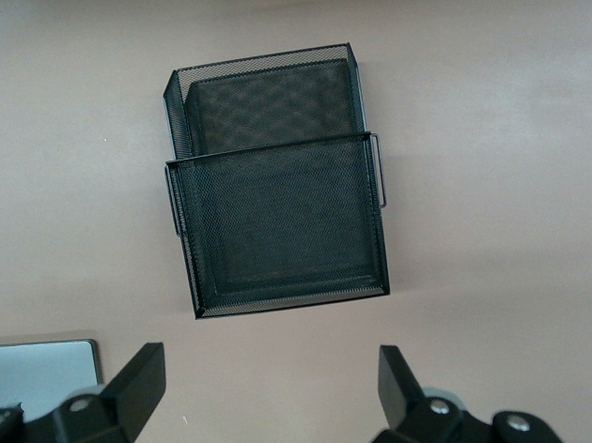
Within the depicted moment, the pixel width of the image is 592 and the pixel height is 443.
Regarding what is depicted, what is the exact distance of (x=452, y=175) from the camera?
57.5 cm

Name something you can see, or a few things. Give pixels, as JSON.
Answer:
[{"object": "black two-tier mesh tray", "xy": [279, 183]}]

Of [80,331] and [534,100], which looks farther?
[80,331]

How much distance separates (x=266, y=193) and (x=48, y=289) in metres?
0.42

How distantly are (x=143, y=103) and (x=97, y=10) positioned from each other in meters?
0.16

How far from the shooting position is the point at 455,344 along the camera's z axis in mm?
605

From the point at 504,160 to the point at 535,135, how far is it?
6.1cm

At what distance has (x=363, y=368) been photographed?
617mm

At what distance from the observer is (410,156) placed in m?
0.57

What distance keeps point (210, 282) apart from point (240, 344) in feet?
0.54

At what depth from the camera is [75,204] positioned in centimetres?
60.4

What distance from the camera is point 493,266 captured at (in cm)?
58.7

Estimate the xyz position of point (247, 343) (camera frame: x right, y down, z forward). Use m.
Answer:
(-0.083, 0.208, 0.621)

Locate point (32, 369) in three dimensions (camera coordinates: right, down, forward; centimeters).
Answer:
(-46.1, 25.9, 63.4)

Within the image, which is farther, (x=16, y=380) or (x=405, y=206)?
(x=16, y=380)

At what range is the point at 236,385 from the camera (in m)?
0.63

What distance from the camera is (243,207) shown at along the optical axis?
58.0 centimetres

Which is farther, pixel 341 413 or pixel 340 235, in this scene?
pixel 341 413
